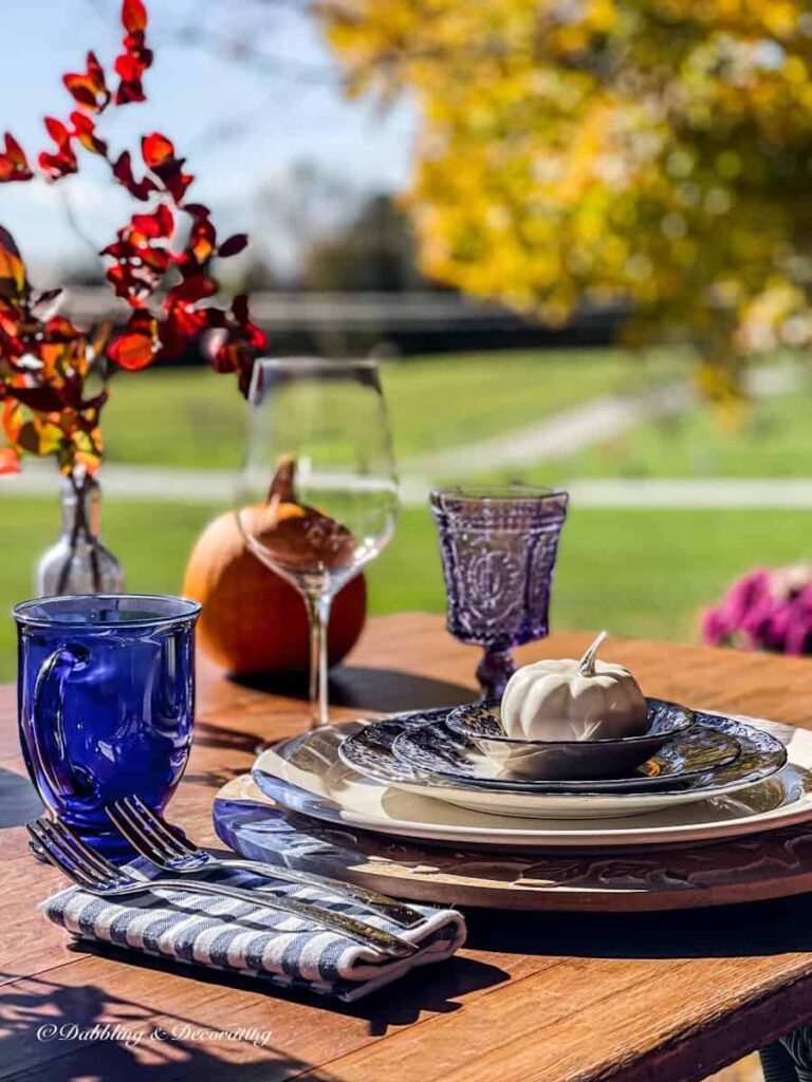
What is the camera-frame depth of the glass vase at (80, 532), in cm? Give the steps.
Edge pixels: (80, 470), (80, 595)
Physical size across the line of sight ≈ 11.1 cm
Size in pixels = 595 - 470 = 125 px
Focal length ≈ 1530 px
Distance = focal length * physical size / size in pixels = 1530 * 11.1 / 125 = 135.9 cm
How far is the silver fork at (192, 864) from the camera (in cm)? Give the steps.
Edge pixels: (116, 872), (406, 924)
Physical size across the line of sight ≈ 15.8 cm
Size in pixels = sqrt((406 - 116)^2 + (924 - 872)^2) = 295 px
Distance = focal length * physical size / size in pixels = 1530 * 15.8 / 295 = 81.9 cm
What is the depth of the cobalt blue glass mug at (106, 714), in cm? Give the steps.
Edge pixels: (111, 595), (111, 863)
Physical size across the line of sight ≈ 15.3 cm
Size in pixels = 863 - 595 = 268 px
Distance = focal length * physical size / size in pixels = 1530 * 15.3 / 268 = 87.3 cm
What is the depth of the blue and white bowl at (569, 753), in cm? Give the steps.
Edge pixels: (445, 724), (694, 719)
Physical size across the line of sight ≈ 13.9 cm
Size in pixels = sqrt((694 - 445)^2 + (724 - 719)^2) = 249 px
Distance = focal length * physical size / size in pixels = 1530 * 13.9 / 249 = 85.4 cm
